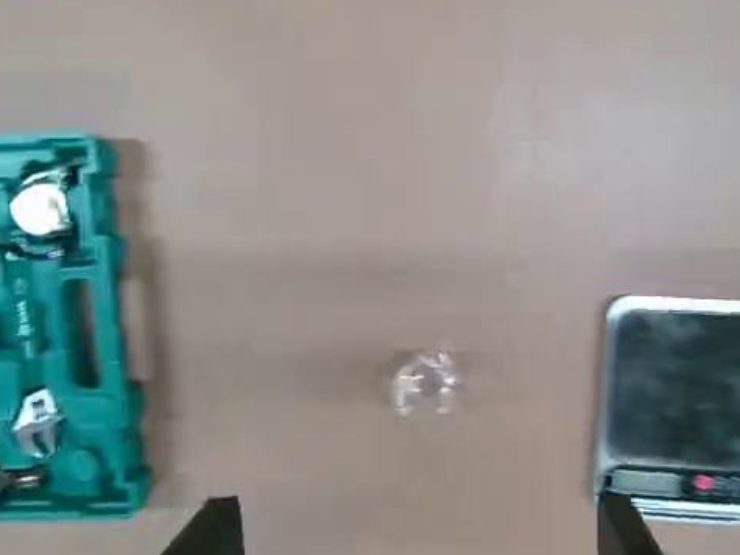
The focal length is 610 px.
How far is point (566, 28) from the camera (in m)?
0.503
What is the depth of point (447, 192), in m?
0.530
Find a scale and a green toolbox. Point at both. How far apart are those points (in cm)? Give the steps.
Scale: pixel (690, 365), depth ≈ 50.8 cm
Green toolbox: pixel (49, 401), depth ≈ 54.0 cm
Gap in the image plane ≈ 56.7 cm
Depth gap = 54.0 - 50.8 = 3.2 cm
Distance = sqrt(gap in the image plane^2 + depth gap^2) = sqrt(56.7^2 + 3.2^2) = 56.8 cm
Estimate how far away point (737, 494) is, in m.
0.530
